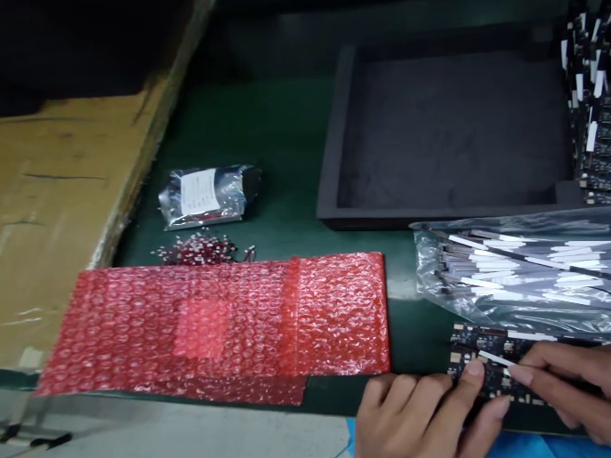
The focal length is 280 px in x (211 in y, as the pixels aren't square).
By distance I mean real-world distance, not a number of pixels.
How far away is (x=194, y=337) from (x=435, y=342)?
234 mm

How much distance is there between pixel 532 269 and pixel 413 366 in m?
0.157

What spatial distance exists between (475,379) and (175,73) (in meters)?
0.594

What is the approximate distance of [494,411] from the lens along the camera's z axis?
0.469 ft

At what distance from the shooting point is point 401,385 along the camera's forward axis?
0.578 ft

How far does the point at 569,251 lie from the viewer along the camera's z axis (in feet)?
0.597

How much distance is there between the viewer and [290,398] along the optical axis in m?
0.241

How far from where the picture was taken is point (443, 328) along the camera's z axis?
20.7 centimetres

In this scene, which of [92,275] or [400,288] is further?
[92,275]

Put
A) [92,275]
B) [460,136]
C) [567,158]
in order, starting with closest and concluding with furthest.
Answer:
1. [567,158]
2. [460,136]
3. [92,275]

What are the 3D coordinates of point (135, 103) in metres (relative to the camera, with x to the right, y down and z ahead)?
(-0.196, -0.205, 0.478)

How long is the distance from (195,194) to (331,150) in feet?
0.542

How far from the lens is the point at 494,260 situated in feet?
0.680

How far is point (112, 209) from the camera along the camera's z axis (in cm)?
41.2

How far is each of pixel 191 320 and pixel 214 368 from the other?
0.065 m

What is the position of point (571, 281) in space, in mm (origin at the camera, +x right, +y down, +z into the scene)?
(221, 56, 174)

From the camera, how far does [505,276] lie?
0.653ft

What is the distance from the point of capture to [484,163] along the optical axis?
241 mm

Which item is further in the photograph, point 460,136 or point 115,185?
point 115,185

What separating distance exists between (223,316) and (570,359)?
0.973 feet

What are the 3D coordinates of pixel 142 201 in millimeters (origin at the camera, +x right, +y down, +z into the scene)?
(-181, -40, 432)

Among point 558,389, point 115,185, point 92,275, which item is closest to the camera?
point 558,389
